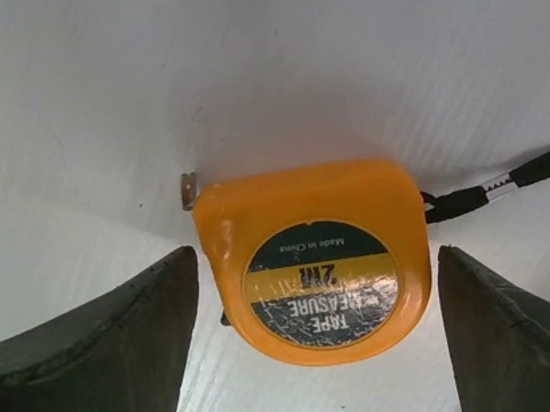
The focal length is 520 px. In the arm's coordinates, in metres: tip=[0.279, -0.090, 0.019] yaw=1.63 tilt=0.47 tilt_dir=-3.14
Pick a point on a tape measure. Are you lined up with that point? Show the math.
Tape measure: pixel (318, 252)
Where the gripper would land: (316, 261)
Gap right in the image ≈ 0.001 m
Gap up in the image ≈ 0.010 m
Image right, in the arm's axes = (cos(yaw), sin(yaw)) = (cos(1.63), sin(1.63)) = (-0.059, 0.998)
Image up, in the arm's axes = (-sin(yaw), cos(yaw)) = (-0.998, -0.059)
Move = gap right · image right + gap up · image up = 0.001 · (-0.059, 0.998) + 0.010 · (-0.998, -0.059) = (-0.010, 0.000) m
Goal = tip + move = (0.279, -0.090) + (-0.010, 0.000) = (0.269, -0.090) m
Distance to move = √((-0.010)² + 0.000²) = 0.010 m
Lined up (within 0.02 m)? 0.010 < 0.02, so yes
